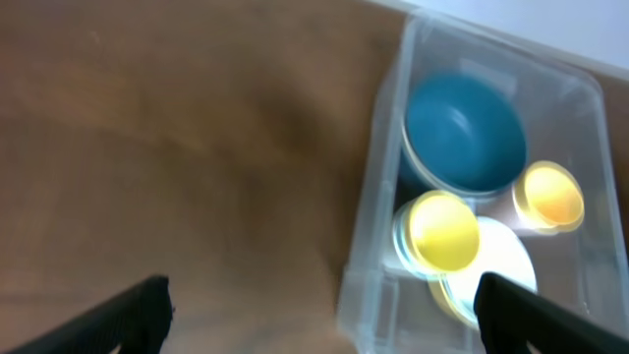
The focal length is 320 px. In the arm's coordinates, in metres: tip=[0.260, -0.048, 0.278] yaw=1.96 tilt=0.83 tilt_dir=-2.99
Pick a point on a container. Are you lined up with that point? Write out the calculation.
Container: pixel (394, 321)
Going straight down, the gripper lands at: (250, 291)
Offset right in the picture ≈ 0.173 m
Offset up in the picture ≈ -0.032 m
Picture right, in the arm's axes = (cos(yaw), sin(yaw)) = (cos(1.96), sin(1.96)) = (-0.379, 0.925)
Picture up, in the arm's axes = (-sin(yaw), cos(yaw)) = (-0.925, -0.379)
Move = offset right × picture right + offset up × picture up = 0.173 × (-0.379, 0.925) + (-0.032) × (-0.925, -0.379) = (-0.036, 0.172) m
New position = tip + move = (0.260, -0.048) + (-0.036, 0.172) = (0.224, 0.124) m
Length of the move = √((-0.036)² + 0.172²) = 0.176 m
Lined up (within 0.02 m)? 0.176 ≥ 0.02, so no
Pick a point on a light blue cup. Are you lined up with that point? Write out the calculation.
Light blue cup: pixel (464, 141)
Going straight down, the gripper lands at: (250, 291)
Offset right in the picture ≈ 0.278 m
Offset up in the picture ≈ 0.201 m
Picture right, in the arm's axes = (cos(yaw), sin(yaw)) = (cos(1.96), sin(1.96)) = (-0.379, 0.925)
Picture up, in the arm's axes = (-sin(yaw), cos(yaw)) = (-0.925, -0.379)
Move = offset right × picture right + offset up × picture up = 0.278 × (-0.379, 0.925) + 0.201 × (-0.925, -0.379) = (-0.291, 0.181) m
New position = tip + move = (0.260, -0.048) + (-0.291, 0.181) = (-0.031, 0.133) m
Length of the move = √((-0.291)² + 0.181²) = 0.343 m
Lined up (within 0.02 m)? 0.343 ≥ 0.02, so no
